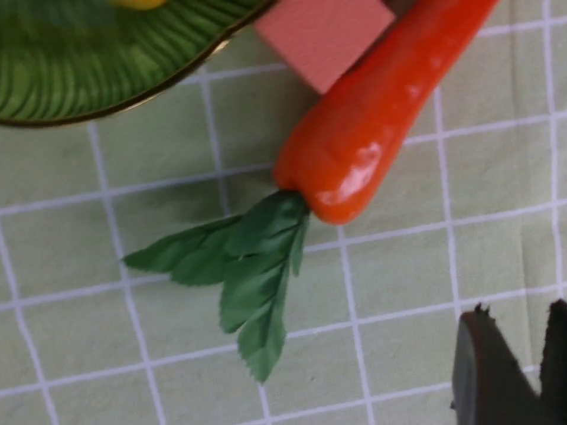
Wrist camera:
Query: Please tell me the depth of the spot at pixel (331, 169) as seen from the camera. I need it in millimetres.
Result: 189 millimetres
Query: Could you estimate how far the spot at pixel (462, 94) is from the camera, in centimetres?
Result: 22.4 centimetres
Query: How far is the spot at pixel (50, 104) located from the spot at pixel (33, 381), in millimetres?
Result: 132 millimetres
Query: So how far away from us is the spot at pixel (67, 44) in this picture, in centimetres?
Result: 20.9 centimetres
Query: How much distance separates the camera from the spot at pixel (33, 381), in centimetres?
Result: 25.0 centimetres
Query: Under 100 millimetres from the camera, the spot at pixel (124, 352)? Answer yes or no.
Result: no
